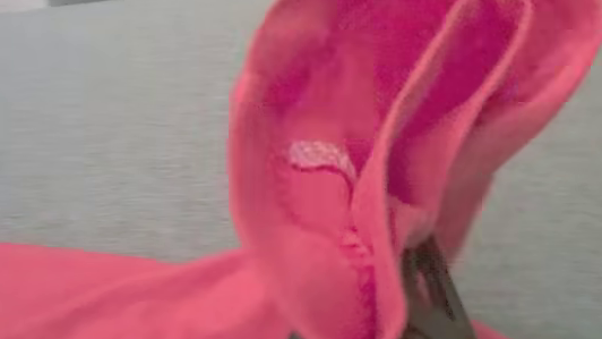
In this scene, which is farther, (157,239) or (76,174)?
(76,174)

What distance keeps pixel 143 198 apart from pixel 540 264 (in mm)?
179

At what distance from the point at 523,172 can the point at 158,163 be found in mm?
171

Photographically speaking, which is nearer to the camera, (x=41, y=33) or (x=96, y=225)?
(x=96, y=225)

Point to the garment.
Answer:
[395,112]

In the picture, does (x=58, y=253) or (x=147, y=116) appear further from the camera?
(x=147, y=116)

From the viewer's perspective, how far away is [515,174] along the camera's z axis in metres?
0.24

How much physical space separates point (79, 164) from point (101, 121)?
0.03 m

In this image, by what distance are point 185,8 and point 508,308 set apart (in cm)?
27.4

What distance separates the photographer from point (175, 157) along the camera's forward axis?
280 millimetres

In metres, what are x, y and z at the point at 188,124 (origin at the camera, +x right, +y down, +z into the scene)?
(-0.056, -0.023, 0.293)

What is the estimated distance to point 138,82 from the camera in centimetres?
32.4

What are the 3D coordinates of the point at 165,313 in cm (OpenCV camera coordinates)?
(-5.0, 5.4, 21.5)

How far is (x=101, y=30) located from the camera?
36.9 centimetres

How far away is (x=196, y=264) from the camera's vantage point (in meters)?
0.22

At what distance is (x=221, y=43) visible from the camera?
0.34 m

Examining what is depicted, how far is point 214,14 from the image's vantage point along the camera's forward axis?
14.18 inches

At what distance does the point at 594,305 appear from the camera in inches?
7.82
